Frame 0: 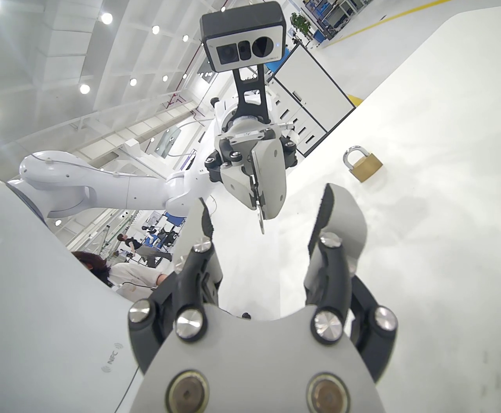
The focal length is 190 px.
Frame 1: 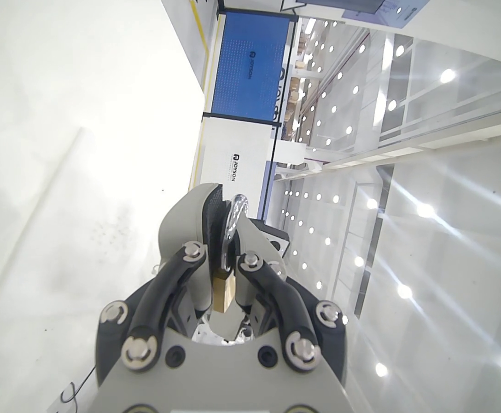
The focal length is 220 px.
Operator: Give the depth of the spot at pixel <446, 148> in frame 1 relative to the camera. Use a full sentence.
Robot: Along the camera's viewing axis, the spot at pixel <446, 148> in frame 1 is 382.6 cm out.
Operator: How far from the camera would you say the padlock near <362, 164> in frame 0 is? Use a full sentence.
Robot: The depth at the padlock near <362, 164> in frame 0 is 30.0 cm.
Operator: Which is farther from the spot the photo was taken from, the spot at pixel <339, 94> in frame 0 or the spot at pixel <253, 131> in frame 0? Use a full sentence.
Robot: Seen from the camera, of the spot at pixel <339, 94> in frame 0 and the spot at pixel <253, 131> in frame 0 the further one is the spot at pixel <339, 94> in frame 0.
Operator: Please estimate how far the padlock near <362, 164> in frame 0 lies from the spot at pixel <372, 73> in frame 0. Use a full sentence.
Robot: In the real scene, the padlock near <362, 164> in frame 0 and the spot at pixel <372, 73> in frame 0 are separated by 251.4 cm, point to point.
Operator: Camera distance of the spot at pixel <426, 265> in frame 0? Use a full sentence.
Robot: The distance from the camera to the spot at pixel <426, 265> in frame 0 is 17.5 cm.
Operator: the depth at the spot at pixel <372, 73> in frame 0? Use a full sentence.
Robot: The spot at pixel <372, 73> in frame 0 appears at a camera distance of 203.9 cm.
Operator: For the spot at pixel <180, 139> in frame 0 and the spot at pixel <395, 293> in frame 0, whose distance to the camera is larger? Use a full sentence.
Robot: Between the spot at pixel <180, 139> in frame 0 and the spot at pixel <395, 293> in frame 0, the object deeper in the scene is the spot at pixel <180, 139> in frame 0.
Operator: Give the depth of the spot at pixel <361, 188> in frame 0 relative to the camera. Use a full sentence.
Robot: The spot at pixel <361, 188> in frame 0 sits 30.9 cm from the camera.
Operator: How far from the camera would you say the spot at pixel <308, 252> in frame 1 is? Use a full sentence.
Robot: Relative to the camera, the spot at pixel <308, 252> in frame 1 sits at a depth of 681.9 cm.
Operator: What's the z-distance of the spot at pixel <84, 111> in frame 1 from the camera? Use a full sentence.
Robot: The depth of the spot at pixel <84, 111> in frame 1 is 21.5 cm.
